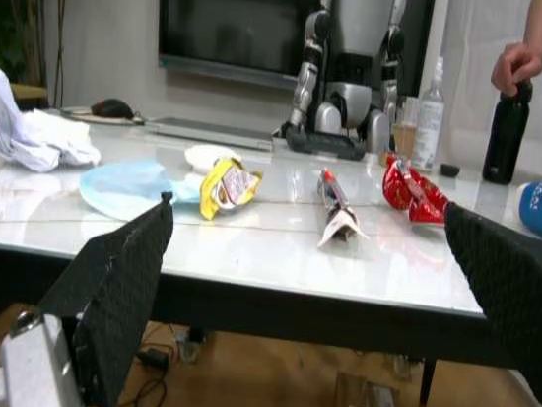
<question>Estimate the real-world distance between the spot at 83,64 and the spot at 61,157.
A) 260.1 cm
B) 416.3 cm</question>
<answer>A)</answer>
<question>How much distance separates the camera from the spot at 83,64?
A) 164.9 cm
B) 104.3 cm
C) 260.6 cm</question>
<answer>C)</answer>
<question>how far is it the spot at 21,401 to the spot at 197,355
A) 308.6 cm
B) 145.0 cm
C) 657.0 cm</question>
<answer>B)</answer>
